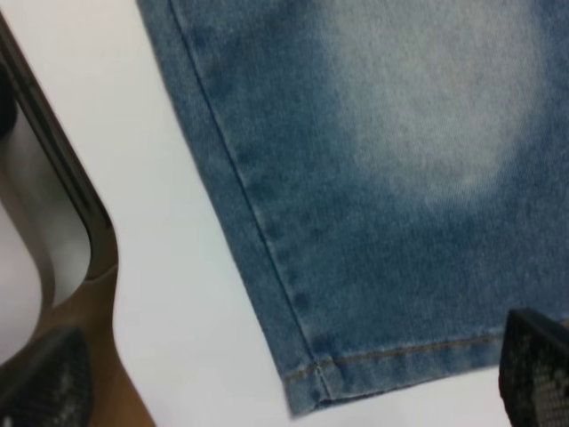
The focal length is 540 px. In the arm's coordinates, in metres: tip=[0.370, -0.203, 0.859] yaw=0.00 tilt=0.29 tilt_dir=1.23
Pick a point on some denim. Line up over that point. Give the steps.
Denim: at (378, 141)
Going straight down, the gripper lands at: (256, 251)
Gap right in the picture ~ 0.054 m
Gap up in the picture ~ 0.047 m
Picture right, in the arm's axes = (cos(yaw), sin(yaw)) = (cos(0.00), sin(0.00)) = (1.000, 0.000)
Picture up, in the arm's axes = (-sin(yaw), cos(yaw)) = (0.000, 1.000)
Move = gap right * picture right + gap up * picture up = 0.054 * (1.000, 0.000) + 0.047 * (0.000, 1.000) = (0.054, 0.047) m
Target = tip + move = (0.370, -0.203) + (0.054, 0.047) = (0.424, -0.156) m
Distance to move = sqrt(0.054**2 + 0.047**2) = 0.072 m
Lined up to begin with (within 0.02 m)? 0.072 >= 0.02, so no
